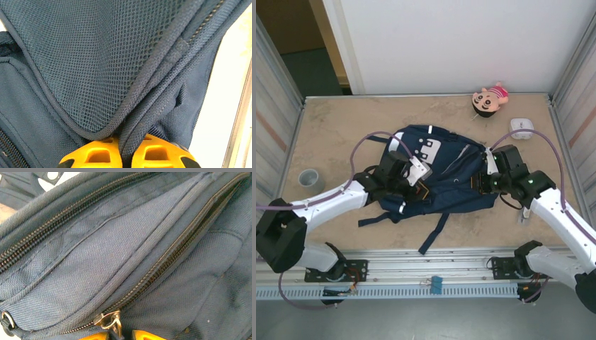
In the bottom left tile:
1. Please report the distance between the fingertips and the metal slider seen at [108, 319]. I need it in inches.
0.6
